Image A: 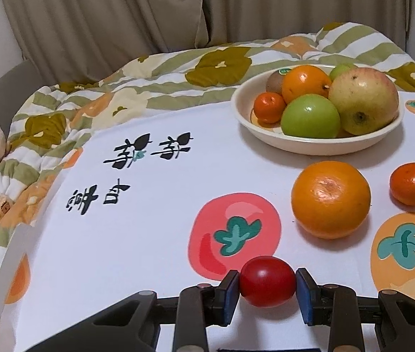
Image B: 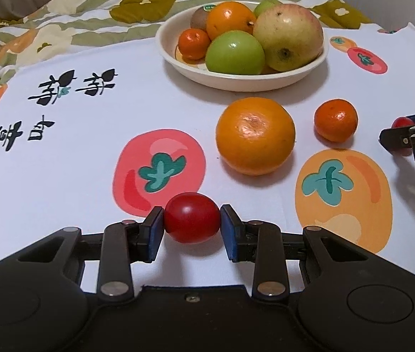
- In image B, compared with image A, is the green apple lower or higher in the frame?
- Higher.
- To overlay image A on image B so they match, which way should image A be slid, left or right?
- Left.
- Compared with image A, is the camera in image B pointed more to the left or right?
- Right.
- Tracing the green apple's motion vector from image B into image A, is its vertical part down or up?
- Down.
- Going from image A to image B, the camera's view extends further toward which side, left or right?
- Right.
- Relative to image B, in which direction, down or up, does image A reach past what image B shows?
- Up.
